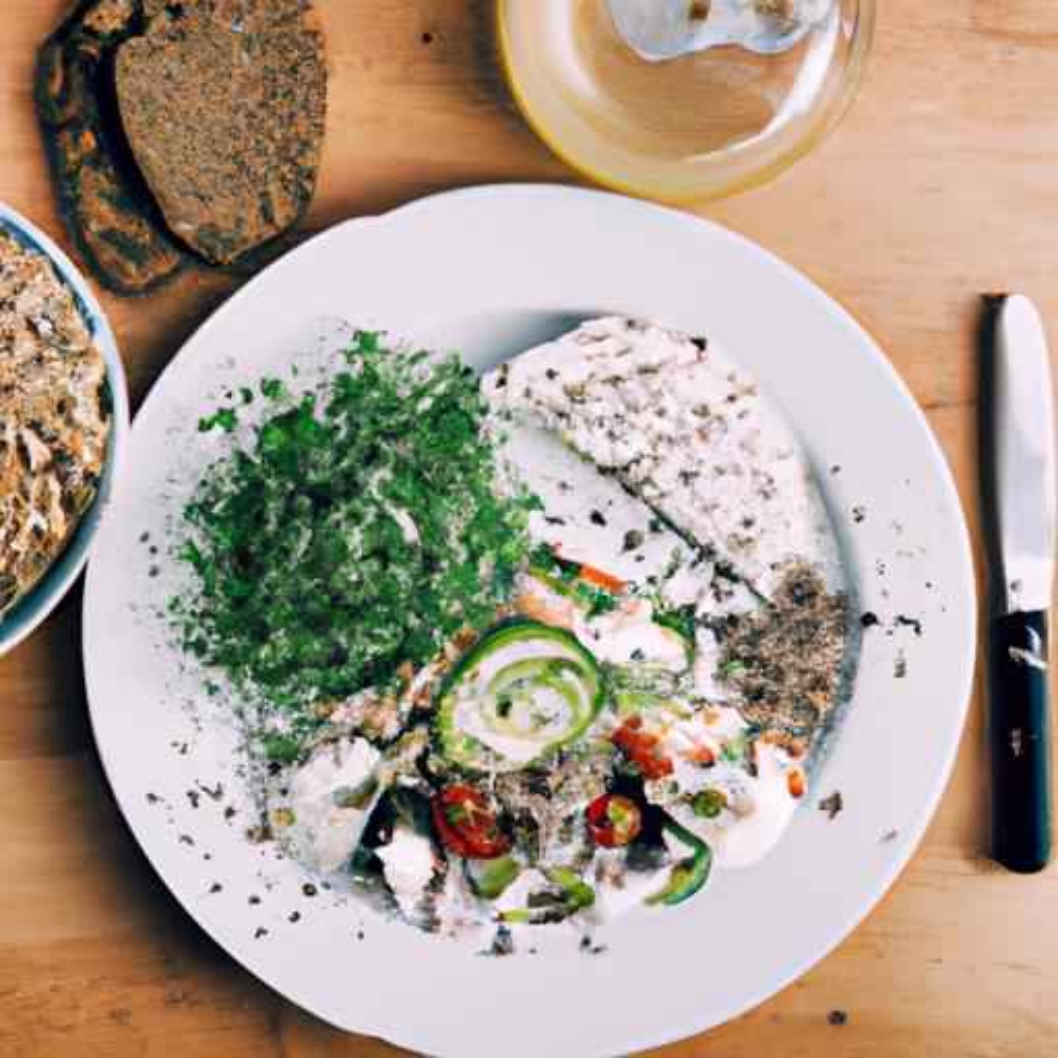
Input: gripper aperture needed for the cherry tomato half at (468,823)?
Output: 17mm
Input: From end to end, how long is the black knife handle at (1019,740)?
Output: 80mm
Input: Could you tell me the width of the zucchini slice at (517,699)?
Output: 54mm
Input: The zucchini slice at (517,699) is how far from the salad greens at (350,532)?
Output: 72mm
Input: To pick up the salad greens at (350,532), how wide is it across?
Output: 113mm
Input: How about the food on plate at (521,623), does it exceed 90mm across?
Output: yes
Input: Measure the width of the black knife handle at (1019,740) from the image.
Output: 17mm
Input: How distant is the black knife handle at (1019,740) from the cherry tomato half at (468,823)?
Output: 172mm
